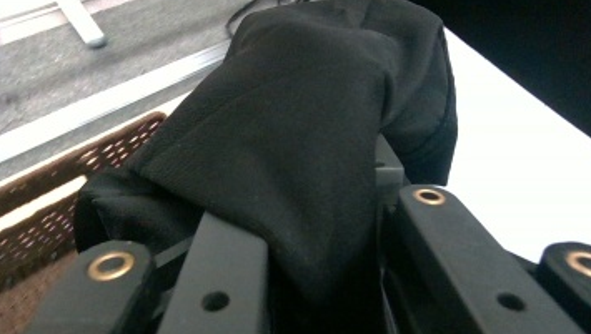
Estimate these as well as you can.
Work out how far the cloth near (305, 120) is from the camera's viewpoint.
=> Around 8.8cm.
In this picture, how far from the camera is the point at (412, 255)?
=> Around 7.0cm.
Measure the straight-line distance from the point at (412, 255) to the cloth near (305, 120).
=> Around 3.9cm.
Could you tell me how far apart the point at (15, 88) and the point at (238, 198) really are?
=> Around 151.9cm.
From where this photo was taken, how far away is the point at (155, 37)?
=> Around 148.0cm.
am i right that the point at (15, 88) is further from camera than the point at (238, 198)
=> Yep.
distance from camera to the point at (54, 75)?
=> Around 128.9cm.
